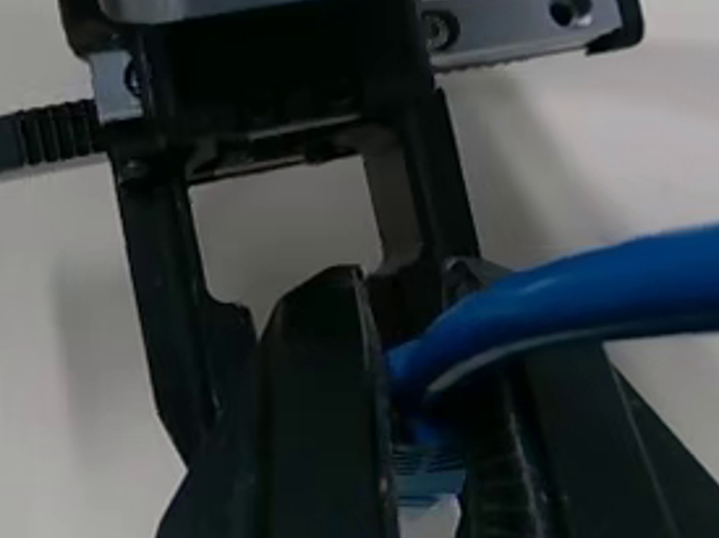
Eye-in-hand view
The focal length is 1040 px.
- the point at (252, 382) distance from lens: 0.08 meters
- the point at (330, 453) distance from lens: 0.07 meters
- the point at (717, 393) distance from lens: 0.18 meters
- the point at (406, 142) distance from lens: 0.14 meters
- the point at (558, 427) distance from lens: 0.07 meters
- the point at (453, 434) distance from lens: 0.08 meters
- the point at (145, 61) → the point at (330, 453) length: 0.07 meters
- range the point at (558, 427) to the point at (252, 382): 0.02 meters
